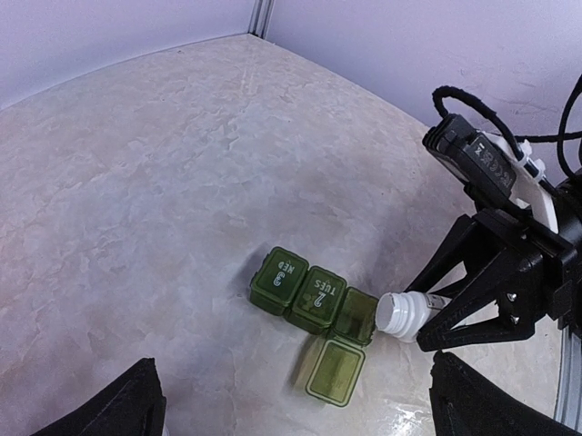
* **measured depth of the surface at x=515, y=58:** 0.405 metres
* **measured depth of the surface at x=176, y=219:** 0.249 metres
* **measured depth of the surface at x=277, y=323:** 0.213 metres
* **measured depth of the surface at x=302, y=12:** 0.590 metres
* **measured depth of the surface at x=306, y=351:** 0.204 metres
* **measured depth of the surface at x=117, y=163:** 0.272 metres
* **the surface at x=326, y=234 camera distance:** 0.278 metres
